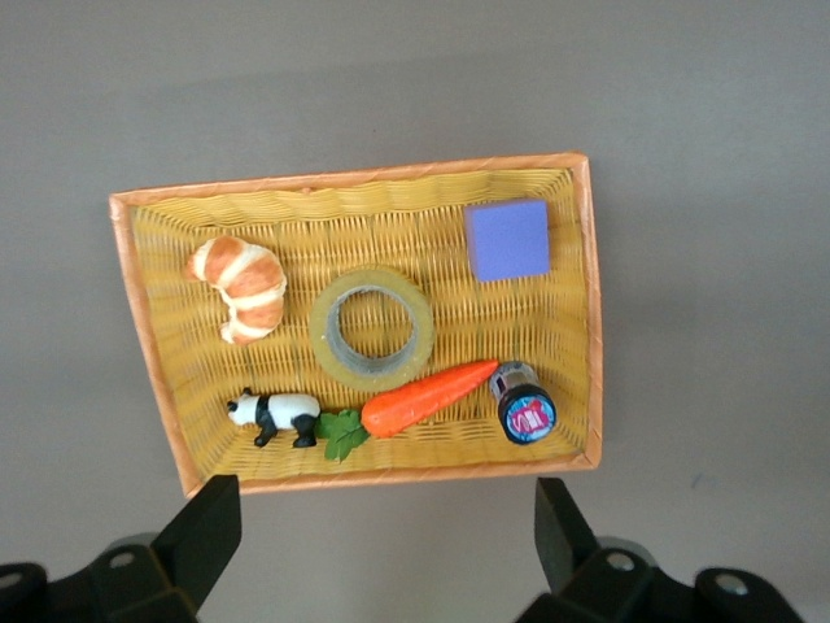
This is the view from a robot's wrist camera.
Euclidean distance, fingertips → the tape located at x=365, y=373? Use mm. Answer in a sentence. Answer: The distance from the fingertips to the tape is 297 millimetres.
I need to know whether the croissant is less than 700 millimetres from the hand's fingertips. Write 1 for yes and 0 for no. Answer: 1
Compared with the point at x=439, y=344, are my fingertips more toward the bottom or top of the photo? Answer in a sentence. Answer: The fingertips are closer to the bottom edge than the point at x=439, y=344.
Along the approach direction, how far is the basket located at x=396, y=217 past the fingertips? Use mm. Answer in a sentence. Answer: Ignoring sideways offset, the basket is ahead of the fingertips along the tool axis by 321 millimetres.
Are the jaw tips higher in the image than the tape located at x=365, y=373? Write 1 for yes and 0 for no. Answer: 0.
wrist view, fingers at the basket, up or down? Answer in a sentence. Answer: Judging by the wrist camera, the tool tip reaches alignment with the basket by moving up.
